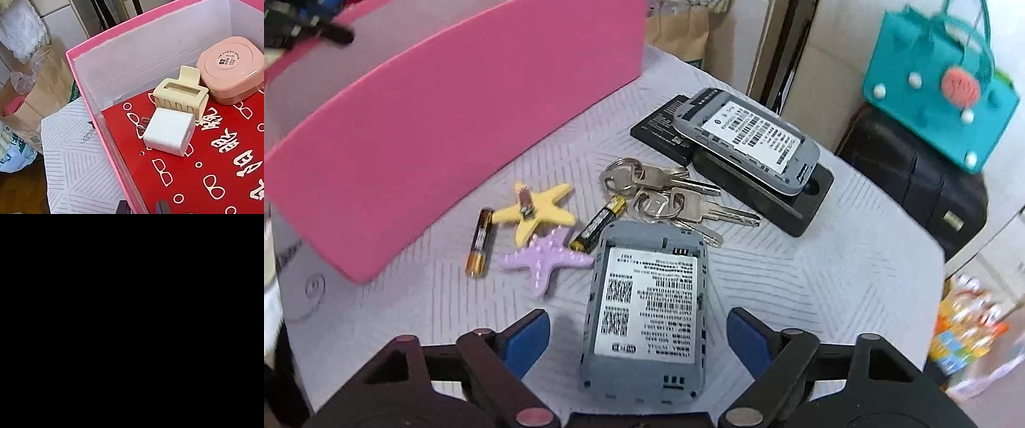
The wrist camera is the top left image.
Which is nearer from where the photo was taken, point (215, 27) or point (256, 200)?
point (256, 200)

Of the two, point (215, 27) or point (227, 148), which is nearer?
point (227, 148)

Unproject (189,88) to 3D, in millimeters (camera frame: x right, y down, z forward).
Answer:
(62, -21, 297)

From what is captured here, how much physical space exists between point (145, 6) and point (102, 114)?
30.68 inches

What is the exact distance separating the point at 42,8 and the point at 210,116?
928mm

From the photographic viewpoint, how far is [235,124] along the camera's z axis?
272 millimetres

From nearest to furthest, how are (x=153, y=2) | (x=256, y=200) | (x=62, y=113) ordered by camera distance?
(x=256, y=200) < (x=62, y=113) < (x=153, y=2)

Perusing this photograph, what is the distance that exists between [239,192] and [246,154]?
1.56 inches

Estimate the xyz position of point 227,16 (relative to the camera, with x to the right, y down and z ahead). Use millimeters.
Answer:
(114, -113, 315)

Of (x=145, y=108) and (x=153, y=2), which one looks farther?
(x=153, y=2)

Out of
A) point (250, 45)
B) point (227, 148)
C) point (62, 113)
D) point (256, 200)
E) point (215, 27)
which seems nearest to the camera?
point (256, 200)

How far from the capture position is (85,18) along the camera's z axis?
1123 millimetres

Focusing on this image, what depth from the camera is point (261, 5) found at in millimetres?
257

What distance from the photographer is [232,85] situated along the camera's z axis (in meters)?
0.273

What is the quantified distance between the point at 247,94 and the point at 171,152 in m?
0.103

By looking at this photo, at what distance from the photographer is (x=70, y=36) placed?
1.117 m

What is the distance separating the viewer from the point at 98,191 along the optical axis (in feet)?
0.897

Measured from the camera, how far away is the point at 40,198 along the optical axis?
1.083 meters

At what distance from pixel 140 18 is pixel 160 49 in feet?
0.151

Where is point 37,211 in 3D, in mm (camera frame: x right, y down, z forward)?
(-398, 423, 1047)

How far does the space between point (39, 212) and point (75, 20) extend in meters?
0.796

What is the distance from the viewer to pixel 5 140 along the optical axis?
706 mm

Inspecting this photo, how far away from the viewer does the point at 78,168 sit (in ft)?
0.994
